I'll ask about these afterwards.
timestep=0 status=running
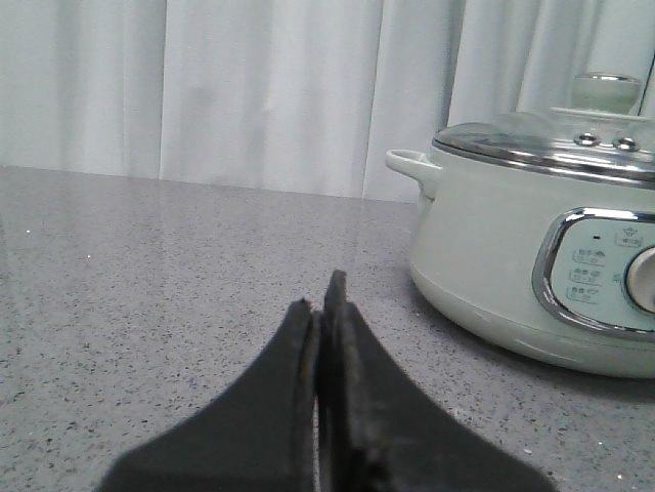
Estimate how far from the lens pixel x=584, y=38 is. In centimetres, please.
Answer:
approximately 73.1cm
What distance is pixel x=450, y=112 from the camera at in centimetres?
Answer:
approximately 74.5cm
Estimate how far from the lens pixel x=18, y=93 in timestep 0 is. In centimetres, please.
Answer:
approximately 74.0cm
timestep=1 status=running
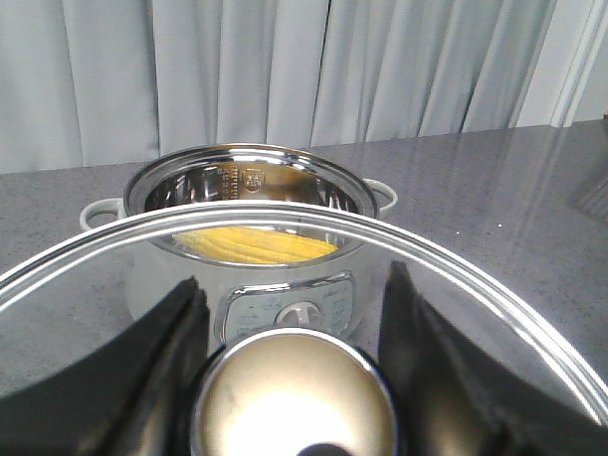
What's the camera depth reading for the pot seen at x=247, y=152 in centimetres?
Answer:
approximately 55.5cm
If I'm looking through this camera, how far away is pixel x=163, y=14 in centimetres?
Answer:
approximately 68.4cm
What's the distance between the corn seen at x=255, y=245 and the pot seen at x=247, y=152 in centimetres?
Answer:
approximately 12.8cm
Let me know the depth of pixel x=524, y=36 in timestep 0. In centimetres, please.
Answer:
approximately 73.1cm
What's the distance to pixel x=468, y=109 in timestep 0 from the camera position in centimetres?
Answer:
approximately 74.8cm
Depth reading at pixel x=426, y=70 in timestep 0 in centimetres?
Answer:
approximately 73.6cm
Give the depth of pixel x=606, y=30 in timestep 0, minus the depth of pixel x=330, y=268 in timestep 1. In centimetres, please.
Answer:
32.3cm
